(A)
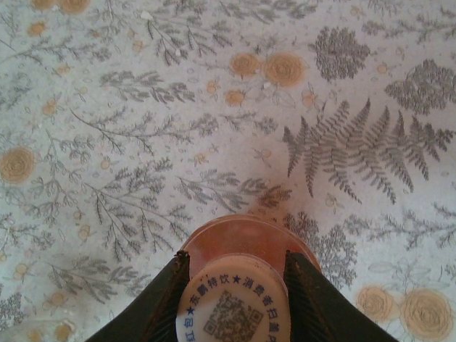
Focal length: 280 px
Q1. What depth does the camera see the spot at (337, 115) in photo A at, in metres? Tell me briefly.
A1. Estimated at 0.270 metres.

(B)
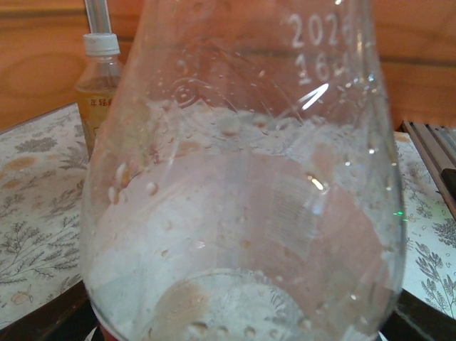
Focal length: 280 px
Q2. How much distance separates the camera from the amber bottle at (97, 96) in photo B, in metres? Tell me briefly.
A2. It's 0.261 metres away.

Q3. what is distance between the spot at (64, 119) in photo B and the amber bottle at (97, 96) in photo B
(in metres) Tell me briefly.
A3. They're about 0.353 metres apart.

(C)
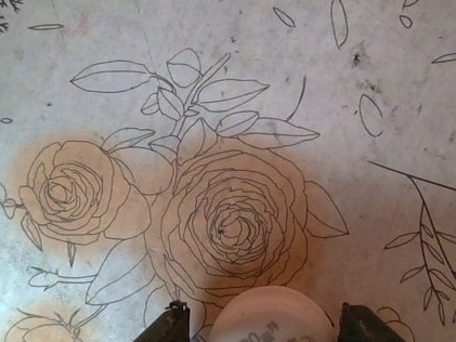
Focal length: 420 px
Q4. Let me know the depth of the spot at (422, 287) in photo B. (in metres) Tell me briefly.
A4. That's 0.247 metres.

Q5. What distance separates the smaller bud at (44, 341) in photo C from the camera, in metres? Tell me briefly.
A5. I'd estimate 0.106 metres.

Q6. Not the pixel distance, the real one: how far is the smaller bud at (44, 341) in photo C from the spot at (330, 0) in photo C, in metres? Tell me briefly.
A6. Just about 0.111 metres.

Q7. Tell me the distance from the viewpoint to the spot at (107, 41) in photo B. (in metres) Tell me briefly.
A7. Somewhere near 0.251 metres.

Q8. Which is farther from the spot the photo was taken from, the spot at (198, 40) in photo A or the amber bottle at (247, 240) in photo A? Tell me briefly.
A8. The spot at (198, 40) in photo A is the more distant one.

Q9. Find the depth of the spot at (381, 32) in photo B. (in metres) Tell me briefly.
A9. Approximately 0.518 metres.

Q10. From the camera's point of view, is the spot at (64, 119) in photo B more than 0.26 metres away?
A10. yes

